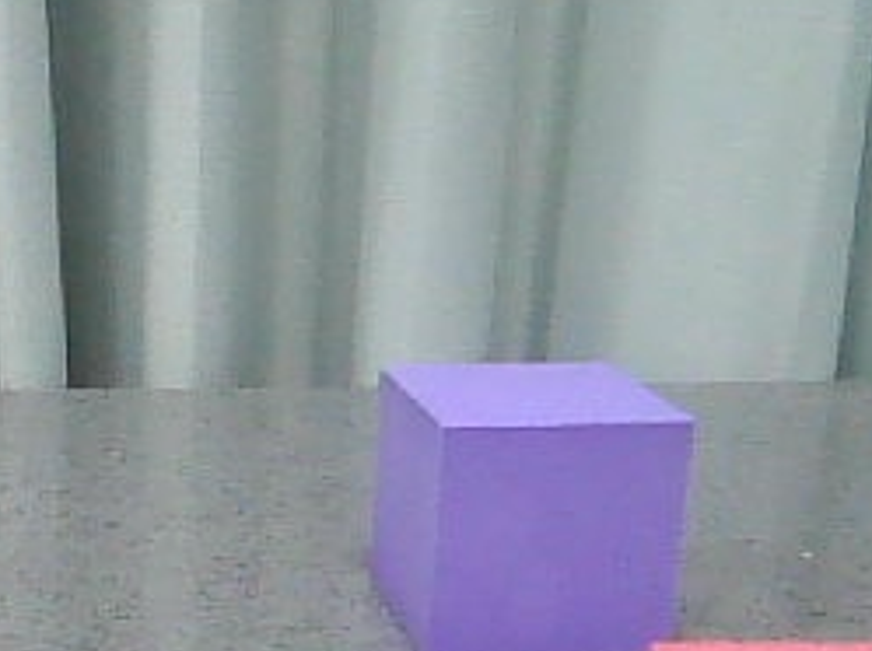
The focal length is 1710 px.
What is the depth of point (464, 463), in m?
0.395
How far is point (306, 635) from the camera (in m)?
0.429
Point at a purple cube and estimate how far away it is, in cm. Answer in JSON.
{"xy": [527, 481], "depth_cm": 39.9}
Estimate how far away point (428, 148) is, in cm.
64.8
